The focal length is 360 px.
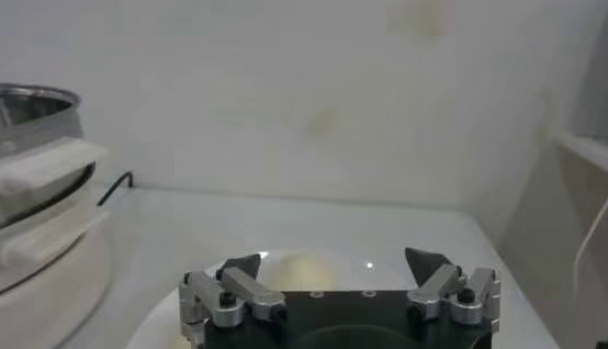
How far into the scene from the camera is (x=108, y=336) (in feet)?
1.271

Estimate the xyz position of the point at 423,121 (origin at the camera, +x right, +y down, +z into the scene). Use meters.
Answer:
(0.196, -0.088, 0.588)

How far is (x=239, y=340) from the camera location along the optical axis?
0.442 ft

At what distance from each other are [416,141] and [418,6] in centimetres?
20.8

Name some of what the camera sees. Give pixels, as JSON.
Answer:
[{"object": "baozi", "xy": [299, 268]}]

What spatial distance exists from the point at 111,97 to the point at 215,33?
0.211m

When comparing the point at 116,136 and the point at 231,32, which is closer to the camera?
the point at 231,32

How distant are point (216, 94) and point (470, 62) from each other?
40.7 cm

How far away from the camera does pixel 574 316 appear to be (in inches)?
27.40

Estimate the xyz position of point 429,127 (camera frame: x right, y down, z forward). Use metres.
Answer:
(0.209, -0.077, 0.591)

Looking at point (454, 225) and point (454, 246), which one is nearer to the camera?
point (454, 246)

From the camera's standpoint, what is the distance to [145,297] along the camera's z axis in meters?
0.443

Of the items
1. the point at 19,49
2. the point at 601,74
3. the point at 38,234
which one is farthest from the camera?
the point at 19,49

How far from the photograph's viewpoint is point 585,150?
1.809 ft

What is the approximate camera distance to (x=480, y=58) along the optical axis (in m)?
0.547

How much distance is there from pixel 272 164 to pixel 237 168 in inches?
2.50

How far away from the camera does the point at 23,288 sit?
0.328 meters

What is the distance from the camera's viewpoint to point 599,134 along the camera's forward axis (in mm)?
572
